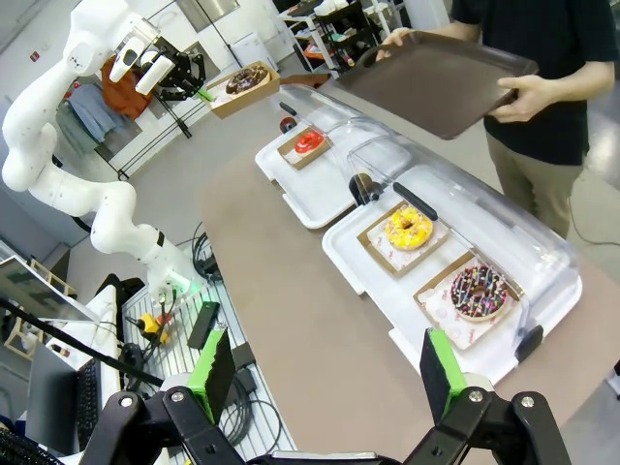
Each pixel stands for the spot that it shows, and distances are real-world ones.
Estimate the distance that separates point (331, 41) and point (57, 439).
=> 3.32 meters.
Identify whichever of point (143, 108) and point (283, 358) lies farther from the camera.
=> Point (143, 108).
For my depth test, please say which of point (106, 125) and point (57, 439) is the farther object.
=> Point (106, 125).
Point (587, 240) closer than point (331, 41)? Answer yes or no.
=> Yes.
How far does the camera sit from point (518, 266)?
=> 0.53 meters.
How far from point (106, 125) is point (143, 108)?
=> 0.46 meters.
